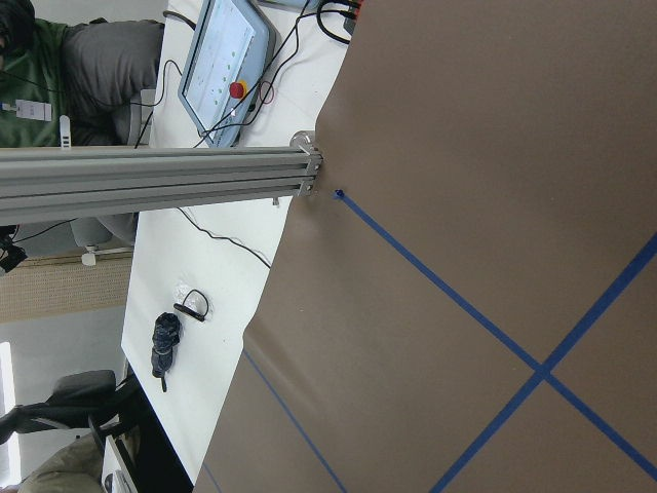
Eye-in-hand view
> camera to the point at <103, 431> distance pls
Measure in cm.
229 cm
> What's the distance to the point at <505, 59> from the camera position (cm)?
45 cm
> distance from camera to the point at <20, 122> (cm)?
134 cm
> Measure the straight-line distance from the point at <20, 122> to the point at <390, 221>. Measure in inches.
50 in
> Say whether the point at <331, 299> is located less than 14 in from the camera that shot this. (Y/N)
N
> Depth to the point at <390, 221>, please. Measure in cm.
58 cm
